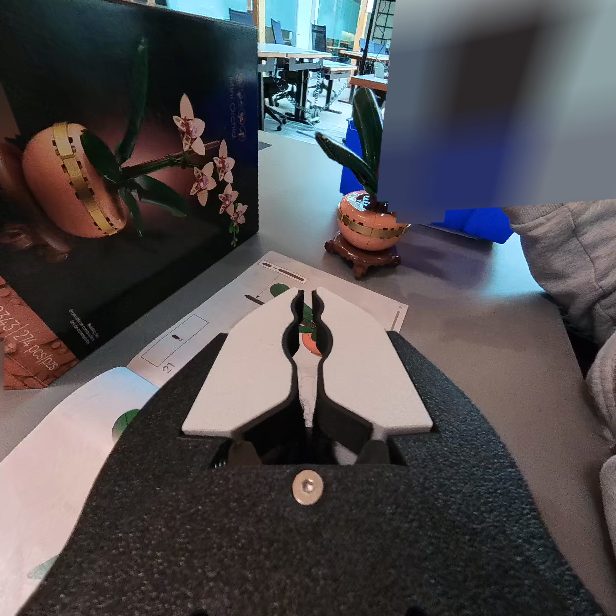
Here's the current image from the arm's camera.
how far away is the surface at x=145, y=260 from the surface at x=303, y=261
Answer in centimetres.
Around 16.6cm.
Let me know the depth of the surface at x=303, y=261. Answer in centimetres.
Around 31.6cm.
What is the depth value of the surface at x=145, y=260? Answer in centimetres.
Around 20.8cm.
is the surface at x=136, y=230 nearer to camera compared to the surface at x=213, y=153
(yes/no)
Yes.
